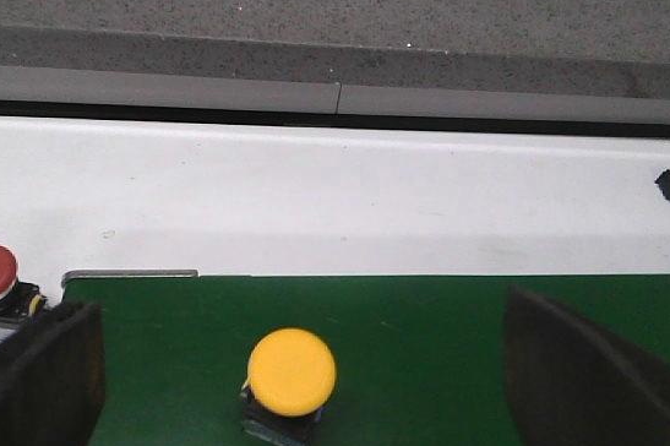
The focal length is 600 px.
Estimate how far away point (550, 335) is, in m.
0.093
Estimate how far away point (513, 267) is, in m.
0.465
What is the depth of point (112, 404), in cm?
32.1
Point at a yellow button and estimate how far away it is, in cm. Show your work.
Pixel: (292, 369)
Endpoints: (248, 372), (335, 372)
Span in the image = 335 - 248 = 87 px
True span: about 3.9 cm
Distance from the camera = focal length * true span / span in the image = 600 * 3.9 / 87 = 26.9 cm
